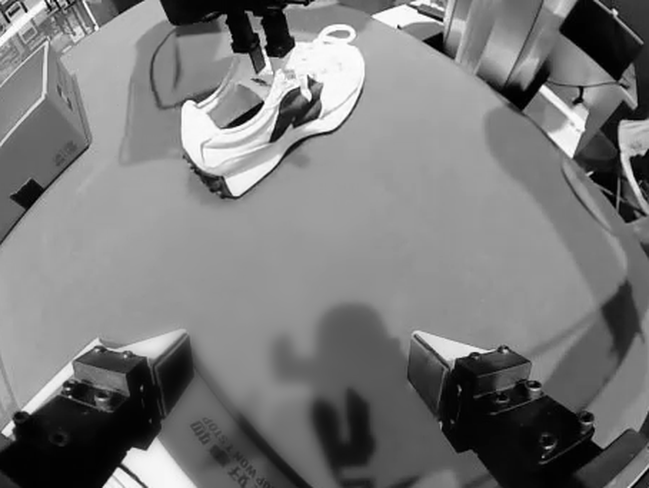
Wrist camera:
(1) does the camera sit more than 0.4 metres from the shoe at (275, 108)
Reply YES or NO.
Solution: NO.
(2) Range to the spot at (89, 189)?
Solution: Close to 0.364 metres.
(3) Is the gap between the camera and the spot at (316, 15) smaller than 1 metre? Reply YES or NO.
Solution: YES.
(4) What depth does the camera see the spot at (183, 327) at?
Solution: It's 0.301 metres away.
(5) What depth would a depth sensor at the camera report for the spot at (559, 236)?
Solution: 0.332 metres.
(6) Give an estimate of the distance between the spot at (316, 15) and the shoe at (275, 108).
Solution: Approximately 0.398 metres.
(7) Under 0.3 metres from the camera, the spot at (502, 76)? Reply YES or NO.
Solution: NO.
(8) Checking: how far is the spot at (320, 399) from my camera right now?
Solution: It's roughly 0.277 metres from the lens.
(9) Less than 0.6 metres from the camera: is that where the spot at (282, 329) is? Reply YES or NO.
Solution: YES.
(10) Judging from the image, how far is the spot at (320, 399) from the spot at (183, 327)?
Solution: Around 0.167 metres, point to point.
